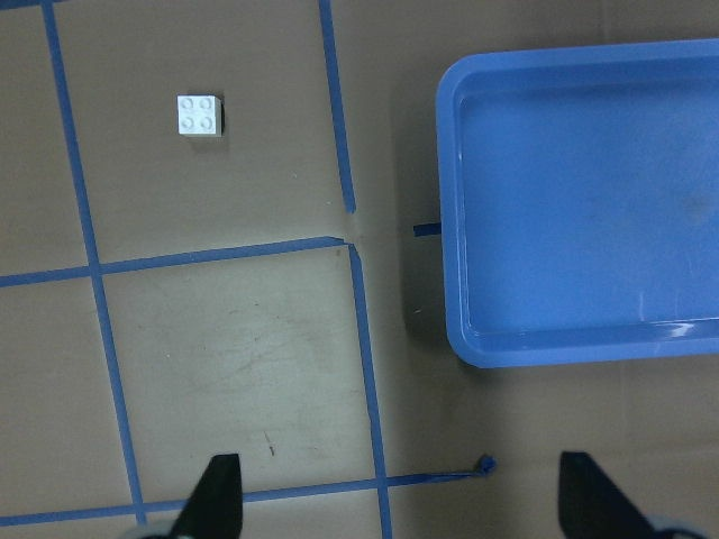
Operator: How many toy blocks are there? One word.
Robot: One
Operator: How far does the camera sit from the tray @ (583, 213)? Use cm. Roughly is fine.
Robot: 47
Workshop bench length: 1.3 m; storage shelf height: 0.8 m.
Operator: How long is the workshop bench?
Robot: 1.3 m long
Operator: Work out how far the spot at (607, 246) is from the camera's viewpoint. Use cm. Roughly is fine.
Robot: 47
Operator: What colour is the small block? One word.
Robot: White
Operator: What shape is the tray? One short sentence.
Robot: It is a rectangle with rounded corners.
